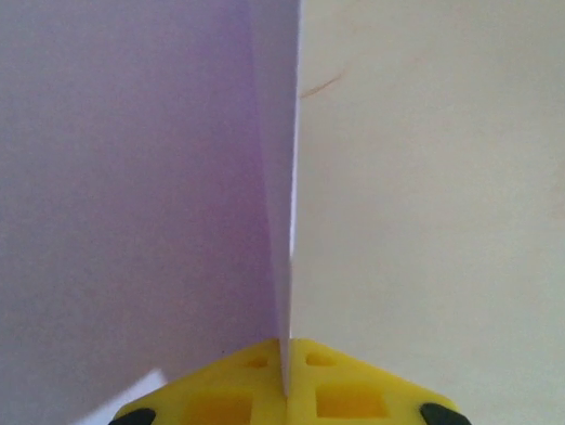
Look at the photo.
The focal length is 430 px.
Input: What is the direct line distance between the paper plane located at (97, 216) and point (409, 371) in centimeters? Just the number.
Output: 15.3
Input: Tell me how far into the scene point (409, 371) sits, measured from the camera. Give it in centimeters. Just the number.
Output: 18.2
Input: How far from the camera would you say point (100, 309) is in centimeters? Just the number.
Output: 19.0
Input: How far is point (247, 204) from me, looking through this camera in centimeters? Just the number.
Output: 19.1
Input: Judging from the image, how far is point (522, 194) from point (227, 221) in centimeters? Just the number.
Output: 12.6
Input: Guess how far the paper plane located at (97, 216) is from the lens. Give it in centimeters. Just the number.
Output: 19.2
